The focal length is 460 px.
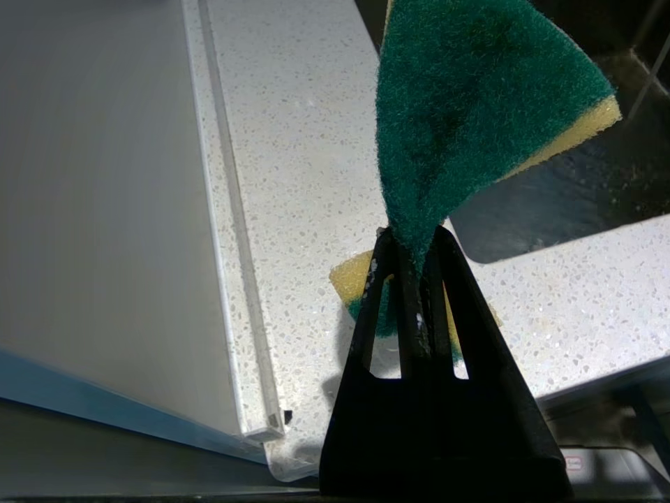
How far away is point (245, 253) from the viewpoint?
349 mm

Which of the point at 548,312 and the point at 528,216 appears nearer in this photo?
the point at 548,312

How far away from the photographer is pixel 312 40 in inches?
18.91

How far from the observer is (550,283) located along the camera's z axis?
0.330m

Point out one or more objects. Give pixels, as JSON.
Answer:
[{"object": "green-and-yellow sponge", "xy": [471, 112]}]

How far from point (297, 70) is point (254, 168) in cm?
12.4

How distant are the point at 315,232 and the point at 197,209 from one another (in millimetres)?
100

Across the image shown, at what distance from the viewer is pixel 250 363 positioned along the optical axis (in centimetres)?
28.7

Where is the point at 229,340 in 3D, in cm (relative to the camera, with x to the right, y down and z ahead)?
(-6.5, 5.6, 29.3)

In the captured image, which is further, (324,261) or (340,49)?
(340,49)

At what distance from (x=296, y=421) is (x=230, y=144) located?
0.807ft

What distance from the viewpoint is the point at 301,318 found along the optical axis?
0.341 metres

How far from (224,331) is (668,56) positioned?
31.68 inches

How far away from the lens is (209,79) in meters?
0.401

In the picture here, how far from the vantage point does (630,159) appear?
2.114 ft

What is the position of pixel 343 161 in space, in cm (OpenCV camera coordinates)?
(0.8, -7.9, 40.3)

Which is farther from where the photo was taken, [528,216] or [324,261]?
[528,216]

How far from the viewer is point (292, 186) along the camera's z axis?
0.395m
